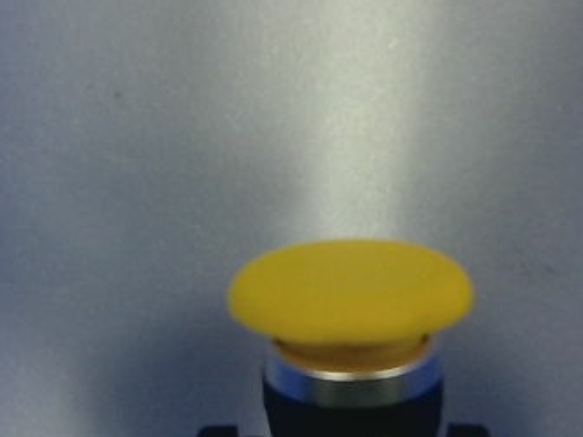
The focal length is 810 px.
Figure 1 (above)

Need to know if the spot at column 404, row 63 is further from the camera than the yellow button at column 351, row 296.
Yes

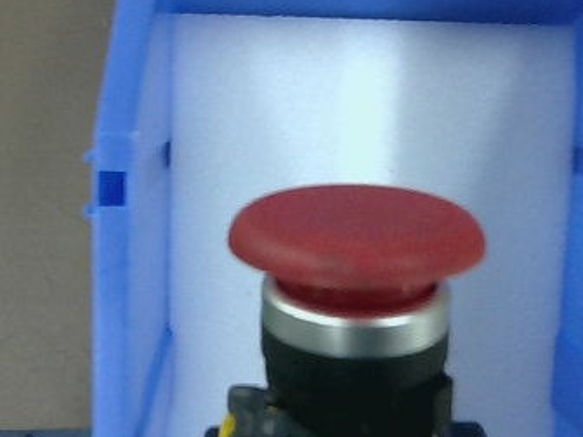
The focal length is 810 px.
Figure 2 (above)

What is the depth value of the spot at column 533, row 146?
About 13.7 inches

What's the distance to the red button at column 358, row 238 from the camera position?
About 5.0 inches

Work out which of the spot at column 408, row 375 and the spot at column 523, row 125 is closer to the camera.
The spot at column 408, row 375

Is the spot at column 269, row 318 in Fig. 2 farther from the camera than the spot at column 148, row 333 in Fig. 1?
No

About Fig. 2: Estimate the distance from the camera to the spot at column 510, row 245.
About 14.0 inches

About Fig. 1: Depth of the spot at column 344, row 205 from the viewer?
About 6.6 inches

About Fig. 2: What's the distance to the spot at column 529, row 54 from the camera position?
About 13.5 inches

